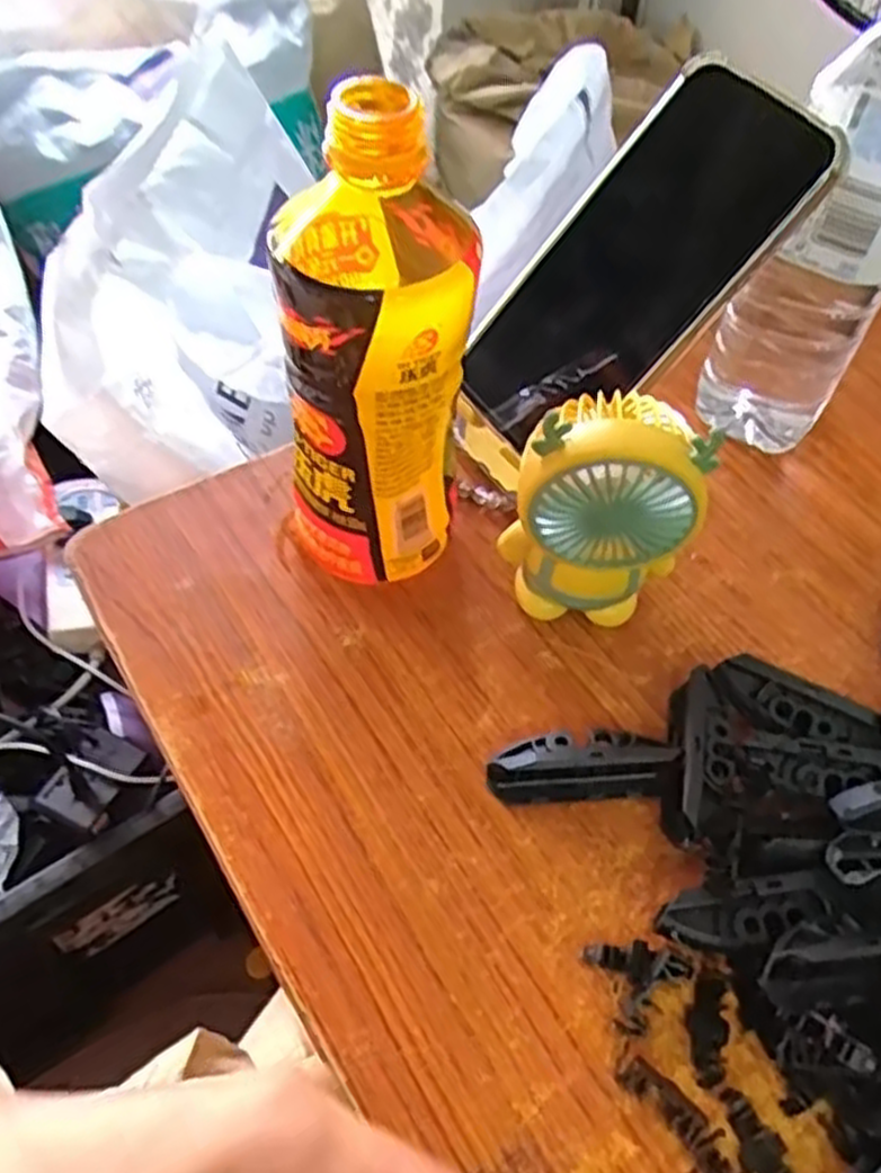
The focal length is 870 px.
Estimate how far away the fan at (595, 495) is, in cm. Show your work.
Edge pixels: (618, 391), (554, 620)
Actual size ~ 9.3 cm
Size in pixels = sqrt((618 - 554)**2 + (620 - 391)**2) = 238 px
Depth = focal length * actual size / size in pixels = 870 * 9.3 / 238 = 34.0 cm
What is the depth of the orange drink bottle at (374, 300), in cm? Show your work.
Edge pixels: (361, 74), (410, 577)
Actual size ~ 19.3 cm
Size in pixels = sqrt((410 - 361)**2 + (577 - 74)**2) = 505 px
Depth = focal length * actual size / size in pixels = 870 * 19.3 / 505 = 33.2 cm
